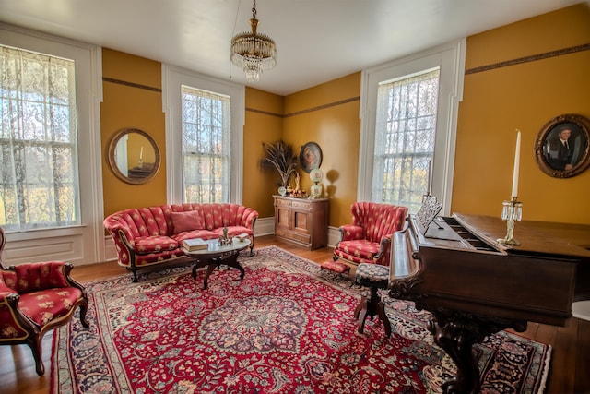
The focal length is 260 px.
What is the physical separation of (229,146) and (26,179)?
305 centimetres

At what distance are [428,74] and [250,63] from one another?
2.78 m

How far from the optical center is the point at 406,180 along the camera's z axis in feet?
13.5

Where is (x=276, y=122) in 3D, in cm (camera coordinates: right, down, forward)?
(-45, -178, 612)

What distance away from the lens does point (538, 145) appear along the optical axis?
287 centimetres

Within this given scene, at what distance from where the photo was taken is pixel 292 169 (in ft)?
19.1

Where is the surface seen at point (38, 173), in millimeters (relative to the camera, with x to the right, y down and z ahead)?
(-3558, -319, 3551)

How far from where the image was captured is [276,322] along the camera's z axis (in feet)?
8.03

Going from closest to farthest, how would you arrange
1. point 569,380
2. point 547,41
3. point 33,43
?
point 569,380 < point 547,41 < point 33,43

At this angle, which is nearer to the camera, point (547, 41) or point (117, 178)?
point (547, 41)

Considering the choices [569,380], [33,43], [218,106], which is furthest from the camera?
[218,106]

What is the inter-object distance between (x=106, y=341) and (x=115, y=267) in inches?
80.2

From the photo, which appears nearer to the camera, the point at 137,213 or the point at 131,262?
the point at 131,262

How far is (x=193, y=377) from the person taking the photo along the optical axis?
5.82 feet

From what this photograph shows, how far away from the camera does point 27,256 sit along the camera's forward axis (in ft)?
11.5

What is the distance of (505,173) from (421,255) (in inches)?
107

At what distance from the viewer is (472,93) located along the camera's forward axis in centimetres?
337

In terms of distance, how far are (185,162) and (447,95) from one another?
4430mm

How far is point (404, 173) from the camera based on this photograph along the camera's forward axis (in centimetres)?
412

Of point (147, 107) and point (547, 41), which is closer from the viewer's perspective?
point (547, 41)

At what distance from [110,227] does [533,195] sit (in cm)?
516

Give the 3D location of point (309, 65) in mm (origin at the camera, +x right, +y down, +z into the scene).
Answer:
(245, -2247, 4398)

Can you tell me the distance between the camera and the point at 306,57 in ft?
13.4
